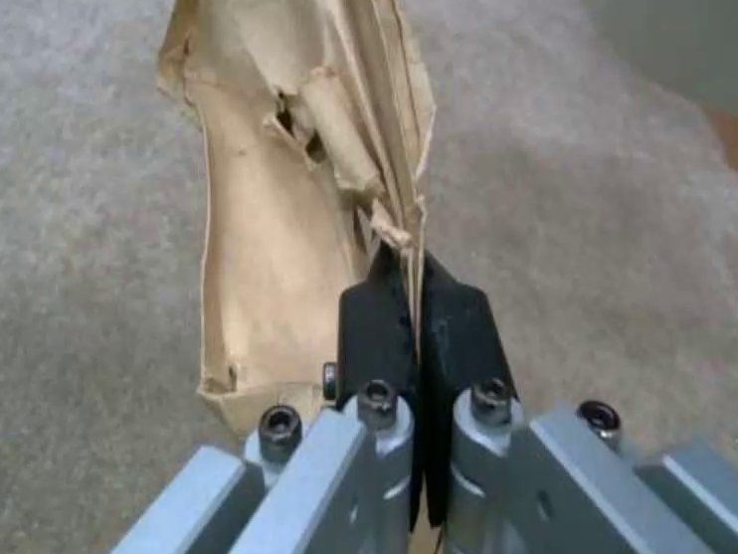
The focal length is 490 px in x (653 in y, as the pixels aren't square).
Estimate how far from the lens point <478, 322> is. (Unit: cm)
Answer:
11 cm
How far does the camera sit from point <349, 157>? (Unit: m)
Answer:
0.13 m
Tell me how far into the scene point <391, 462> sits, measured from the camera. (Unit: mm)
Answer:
87 mm
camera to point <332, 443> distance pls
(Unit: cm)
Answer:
8 cm
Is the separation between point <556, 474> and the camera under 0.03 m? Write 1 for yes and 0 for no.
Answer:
0
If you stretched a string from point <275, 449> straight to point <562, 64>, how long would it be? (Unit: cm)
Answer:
55 cm
